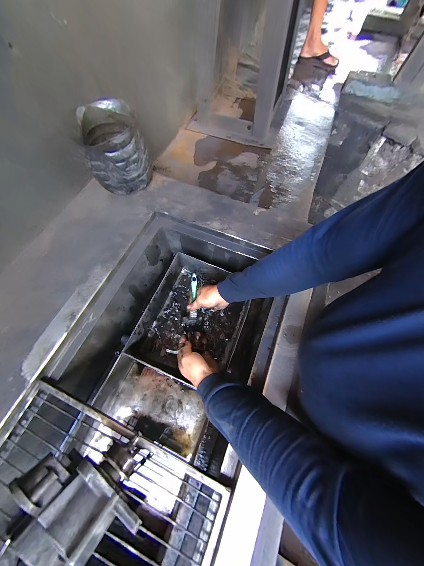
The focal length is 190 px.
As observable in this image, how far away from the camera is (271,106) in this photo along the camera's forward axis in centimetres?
83.6

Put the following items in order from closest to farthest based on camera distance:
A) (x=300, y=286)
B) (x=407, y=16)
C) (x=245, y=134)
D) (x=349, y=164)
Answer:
1. (x=300, y=286)
2. (x=245, y=134)
3. (x=349, y=164)
4. (x=407, y=16)

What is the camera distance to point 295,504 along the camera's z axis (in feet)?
0.70

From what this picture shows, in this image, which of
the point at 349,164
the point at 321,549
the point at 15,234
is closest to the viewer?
the point at 321,549

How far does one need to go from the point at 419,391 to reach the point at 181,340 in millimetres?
440

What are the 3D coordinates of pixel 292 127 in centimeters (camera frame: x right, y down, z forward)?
(39.9, -76.7, 91.7)

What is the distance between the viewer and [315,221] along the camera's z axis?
4.907 ft

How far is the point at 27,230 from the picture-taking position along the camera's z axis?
0.49 meters

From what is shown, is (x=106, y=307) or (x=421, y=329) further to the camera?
(x=106, y=307)

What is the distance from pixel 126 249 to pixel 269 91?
89.0 cm

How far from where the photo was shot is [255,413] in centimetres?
30.7

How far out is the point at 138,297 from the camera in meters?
0.60

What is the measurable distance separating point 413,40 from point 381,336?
6.387 feet

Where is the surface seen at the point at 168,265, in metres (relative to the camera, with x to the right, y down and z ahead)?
(-0.165, -0.066, 0.699)

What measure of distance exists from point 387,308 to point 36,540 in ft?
1.69

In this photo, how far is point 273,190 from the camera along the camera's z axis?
764 mm

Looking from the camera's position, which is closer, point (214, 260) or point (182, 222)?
point (182, 222)

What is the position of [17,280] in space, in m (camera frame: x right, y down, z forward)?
(-0.477, -0.007, 0.457)

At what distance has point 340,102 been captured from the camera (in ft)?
3.33

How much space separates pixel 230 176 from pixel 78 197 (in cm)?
57.1

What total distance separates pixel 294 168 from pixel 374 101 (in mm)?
739

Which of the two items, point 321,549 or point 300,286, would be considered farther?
point 300,286

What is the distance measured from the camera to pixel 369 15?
1423 millimetres
